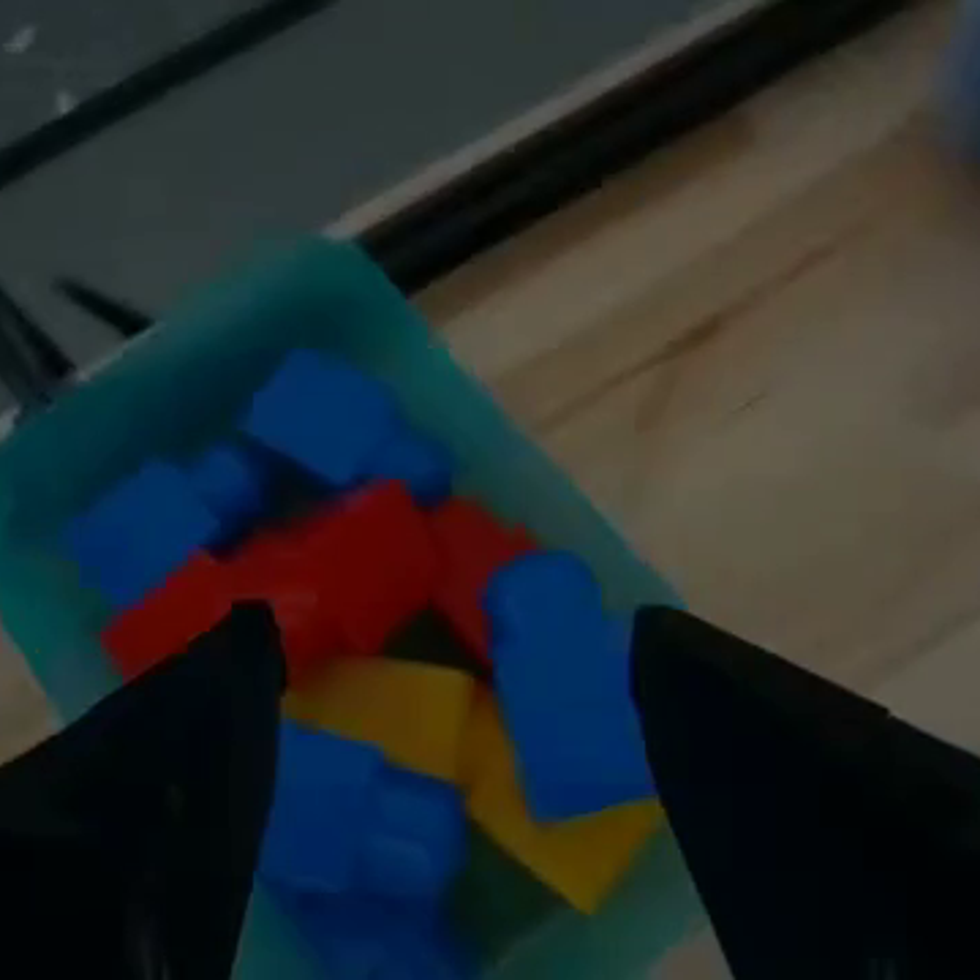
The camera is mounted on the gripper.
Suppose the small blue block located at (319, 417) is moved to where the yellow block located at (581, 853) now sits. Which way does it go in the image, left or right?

right

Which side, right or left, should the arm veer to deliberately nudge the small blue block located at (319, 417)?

left

